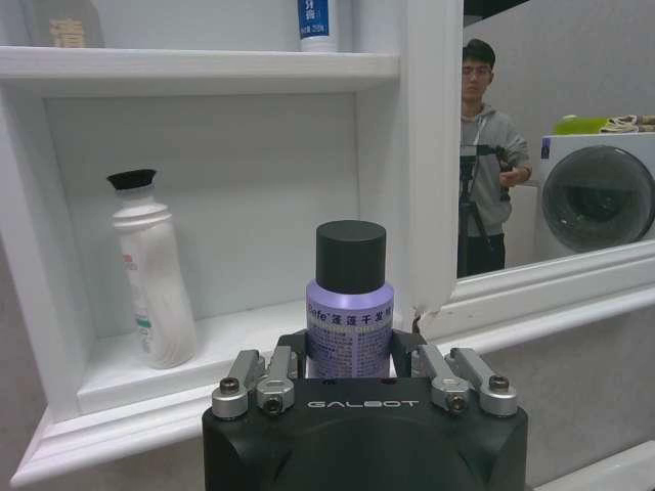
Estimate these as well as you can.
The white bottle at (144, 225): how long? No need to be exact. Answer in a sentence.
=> I'd say 6 inches.
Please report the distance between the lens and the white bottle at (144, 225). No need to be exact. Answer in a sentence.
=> It's about 12 inches away.
